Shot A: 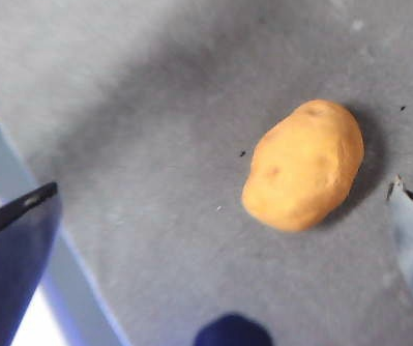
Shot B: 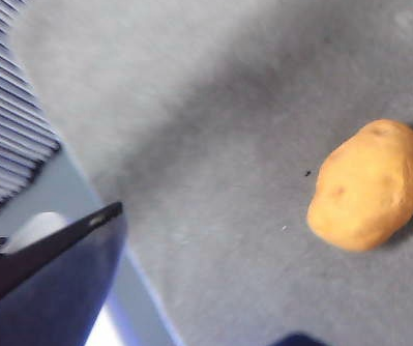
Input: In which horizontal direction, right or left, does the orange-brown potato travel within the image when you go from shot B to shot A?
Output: left
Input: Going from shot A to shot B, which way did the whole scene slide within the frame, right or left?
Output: right
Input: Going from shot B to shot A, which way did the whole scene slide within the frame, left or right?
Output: left
